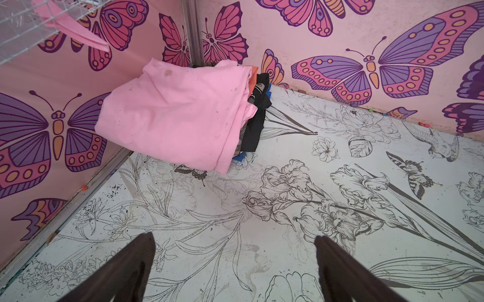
Prompt: Say how far the tool tip is from the dark garment at (254, 127). Report lengths in millimeters. Tell me briefly.
Response: That's about 266 mm.

